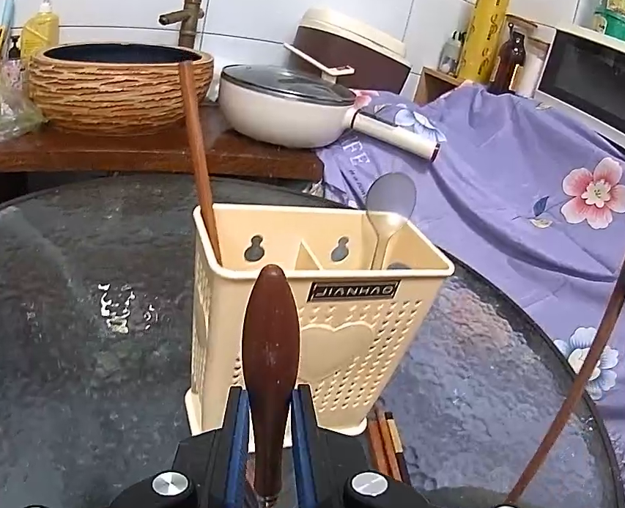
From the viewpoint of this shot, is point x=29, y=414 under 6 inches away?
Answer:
no
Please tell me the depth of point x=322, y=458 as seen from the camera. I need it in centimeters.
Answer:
Its depth is about 8.7 centimeters.
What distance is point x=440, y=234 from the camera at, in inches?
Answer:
I'd estimate 33.7 inches.
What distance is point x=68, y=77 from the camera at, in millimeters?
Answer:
Depth: 650 millimeters.
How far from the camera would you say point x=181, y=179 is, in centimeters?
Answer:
It's 65.8 centimeters away.
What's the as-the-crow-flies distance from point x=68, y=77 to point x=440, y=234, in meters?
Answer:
Roughly 0.745 meters.
